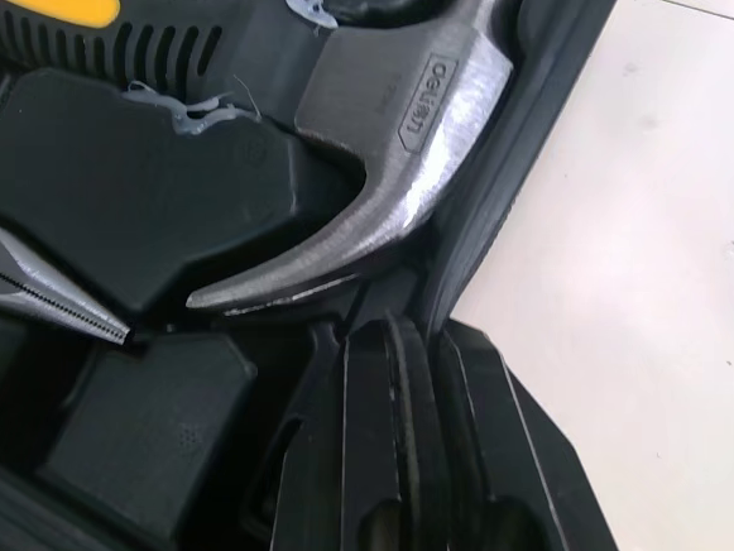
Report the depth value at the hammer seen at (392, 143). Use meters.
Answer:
approx. 0.096 meters
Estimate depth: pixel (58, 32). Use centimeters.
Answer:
approx. 12.4 centimeters
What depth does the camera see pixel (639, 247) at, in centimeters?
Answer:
approx. 12.6 centimeters
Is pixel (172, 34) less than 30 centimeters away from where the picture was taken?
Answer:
yes
